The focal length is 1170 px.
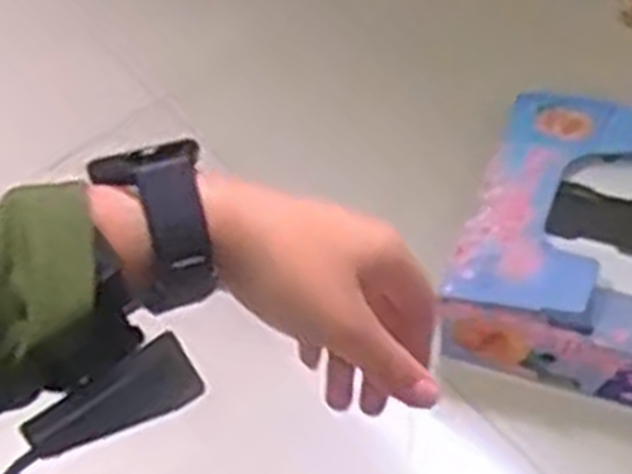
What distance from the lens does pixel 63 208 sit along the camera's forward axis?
429mm

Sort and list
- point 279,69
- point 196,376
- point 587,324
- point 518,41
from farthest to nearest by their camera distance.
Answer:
point 279,69, point 518,41, point 587,324, point 196,376

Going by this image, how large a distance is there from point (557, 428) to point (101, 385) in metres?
0.615

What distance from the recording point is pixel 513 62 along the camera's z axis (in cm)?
134.8

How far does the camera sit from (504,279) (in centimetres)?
97.8

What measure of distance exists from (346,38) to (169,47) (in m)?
0.244

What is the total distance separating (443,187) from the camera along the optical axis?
140.4 centimetres

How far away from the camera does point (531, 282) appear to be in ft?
3.183

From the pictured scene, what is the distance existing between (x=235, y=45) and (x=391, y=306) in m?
1.023

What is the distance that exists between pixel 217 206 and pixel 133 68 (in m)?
1.112

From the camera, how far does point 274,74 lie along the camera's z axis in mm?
1506

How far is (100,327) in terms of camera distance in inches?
17.85

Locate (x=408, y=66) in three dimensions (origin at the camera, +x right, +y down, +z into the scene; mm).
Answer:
(113, -206, 1430)

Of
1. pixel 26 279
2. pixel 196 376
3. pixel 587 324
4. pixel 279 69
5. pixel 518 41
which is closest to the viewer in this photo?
pixel 26 279

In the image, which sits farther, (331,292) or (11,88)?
(11,88)

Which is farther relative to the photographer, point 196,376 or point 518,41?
point 518,41

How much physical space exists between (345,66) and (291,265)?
1031 mm

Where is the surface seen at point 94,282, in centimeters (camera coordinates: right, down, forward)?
(-8.0, 1.6, 42.2)

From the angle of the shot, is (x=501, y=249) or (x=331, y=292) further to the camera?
(x=501, y=249)

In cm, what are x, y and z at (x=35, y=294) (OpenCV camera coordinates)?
(-10.0, 2.1, 41.9)

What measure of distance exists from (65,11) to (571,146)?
0.797 metres

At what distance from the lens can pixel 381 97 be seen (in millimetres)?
1461

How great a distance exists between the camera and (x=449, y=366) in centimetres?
100.5
